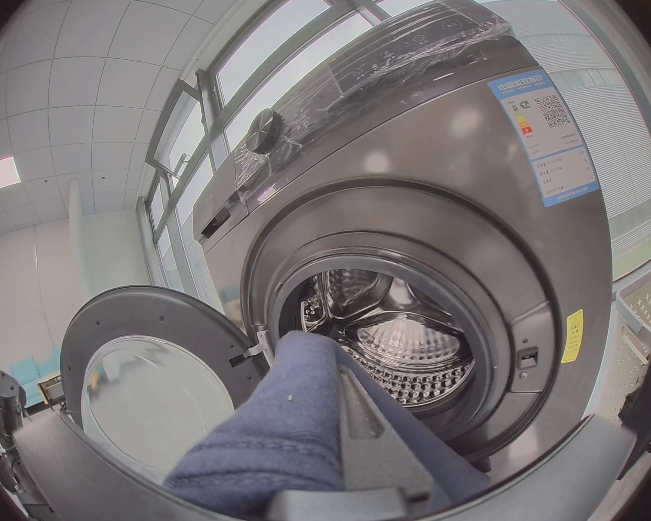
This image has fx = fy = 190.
Estimate depth: pixel column 365, row 185. Report lengths in centimetres. Leave out the unit. 17.4
Estimate depth: pixel column 183, row 286. Report lengths in centimetres. Leave out the unit. 207.7
Estimate depth: pixel column 193, row 171. Report lengths in centimetres. Leave out the unit. 170.7
Estimate depth: pixel column 328, row 292. Report lengths in centimetres. Leave out the unit. 61.4
Estimate depth: pixel column 221, row 137. Report lengths in centimetres. Leave out the unit. 137.5
